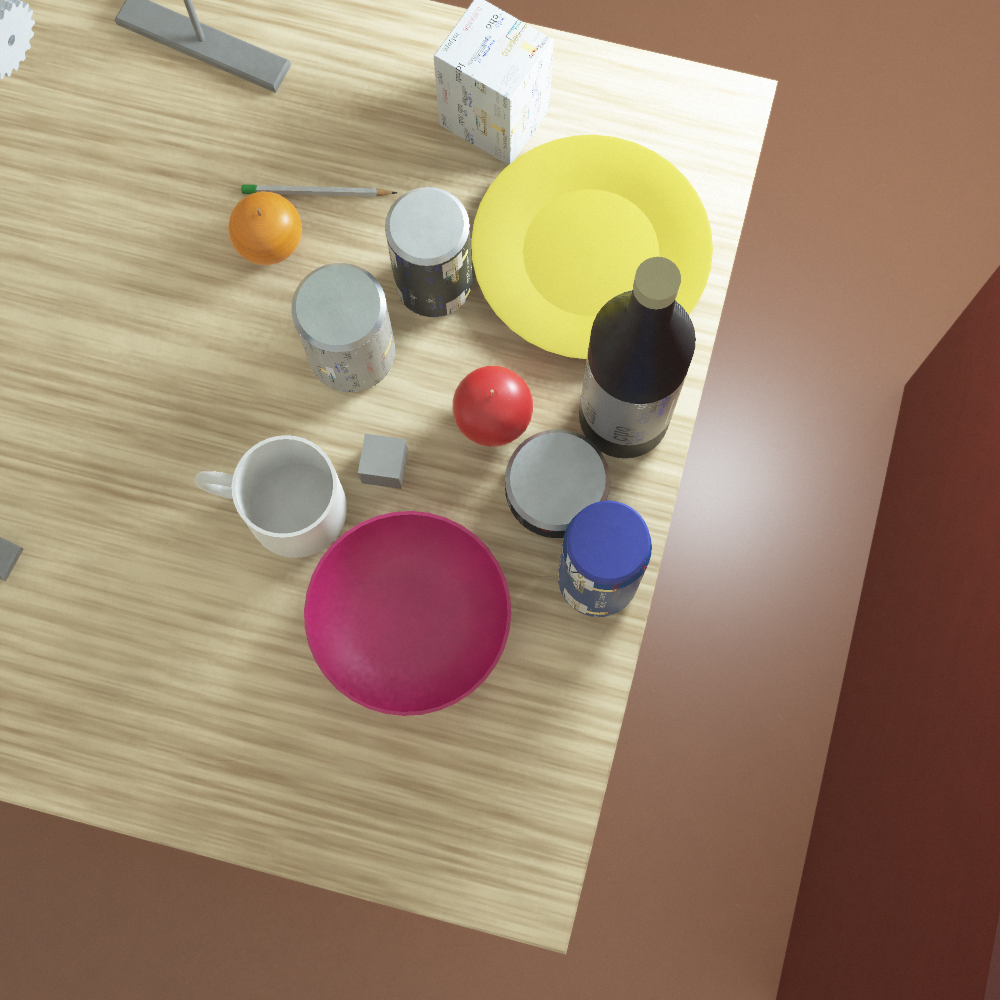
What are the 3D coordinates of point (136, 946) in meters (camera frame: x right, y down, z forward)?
(-0.432, 0.531, 1.852)

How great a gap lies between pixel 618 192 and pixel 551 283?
102 mm

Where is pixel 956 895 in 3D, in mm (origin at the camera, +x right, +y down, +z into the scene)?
(354, 306, 1207)

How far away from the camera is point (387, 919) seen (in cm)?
185.8

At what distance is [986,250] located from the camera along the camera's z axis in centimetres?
206.1

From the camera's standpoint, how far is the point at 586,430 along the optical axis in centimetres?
128.1

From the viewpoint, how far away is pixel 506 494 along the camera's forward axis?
126.6 centimetres

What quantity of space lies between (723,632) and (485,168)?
793mm

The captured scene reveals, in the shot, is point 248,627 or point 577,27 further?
point 577,27

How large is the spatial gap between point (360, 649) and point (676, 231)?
0.445m

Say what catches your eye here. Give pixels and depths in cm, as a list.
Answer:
- box [493,80]: 124.8 cm

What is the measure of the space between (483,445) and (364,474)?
3.96 inches

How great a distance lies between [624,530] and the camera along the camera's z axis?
1.132m

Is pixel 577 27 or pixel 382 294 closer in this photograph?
pixel 382 294

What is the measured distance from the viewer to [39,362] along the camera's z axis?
1.317 m

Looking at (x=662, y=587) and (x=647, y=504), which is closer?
(x=647, y=504)

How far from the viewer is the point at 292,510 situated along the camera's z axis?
4.202 feet

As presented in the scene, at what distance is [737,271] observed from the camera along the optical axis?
2056 millimetres
